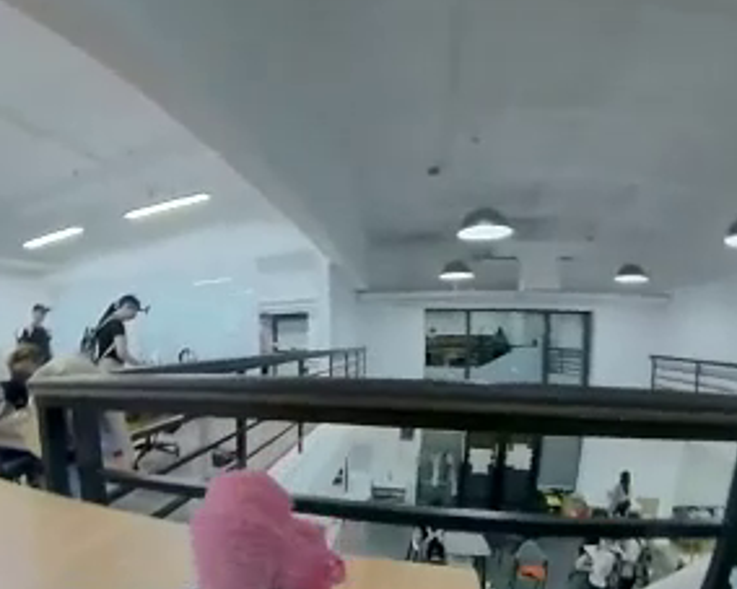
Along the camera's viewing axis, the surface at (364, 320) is 644 centimeters out.
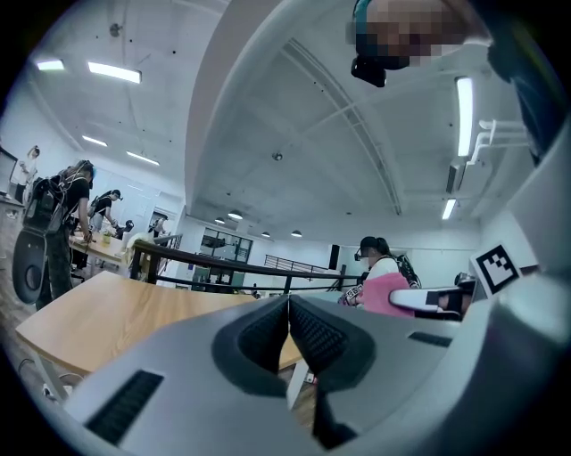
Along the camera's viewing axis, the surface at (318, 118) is 203 centimeters out.
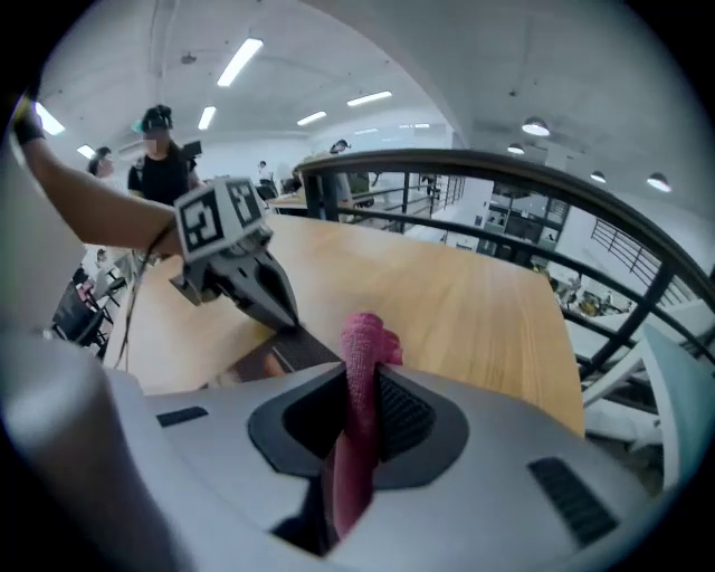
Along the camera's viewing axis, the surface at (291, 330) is 22 centimeters out.
